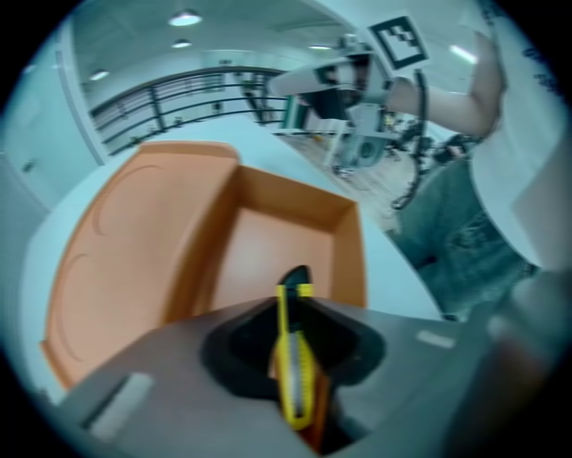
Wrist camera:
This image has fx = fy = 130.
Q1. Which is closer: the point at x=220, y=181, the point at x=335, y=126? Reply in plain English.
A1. The point at x=220, y=181.

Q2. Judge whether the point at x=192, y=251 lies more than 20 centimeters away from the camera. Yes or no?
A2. no

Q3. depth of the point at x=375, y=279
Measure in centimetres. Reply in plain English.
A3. The camera is 15.3 centimeters from the point at x=375, y=279.

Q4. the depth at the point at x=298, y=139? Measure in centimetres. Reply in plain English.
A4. The depth is 191.1 centimeters.

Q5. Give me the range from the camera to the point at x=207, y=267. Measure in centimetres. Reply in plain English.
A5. Approximately 11.3 centimeters.

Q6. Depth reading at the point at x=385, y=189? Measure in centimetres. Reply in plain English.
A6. About 160.5 centimeters from the camera.

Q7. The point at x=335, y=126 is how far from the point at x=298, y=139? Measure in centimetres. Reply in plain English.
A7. 87.4 centimeters or so.

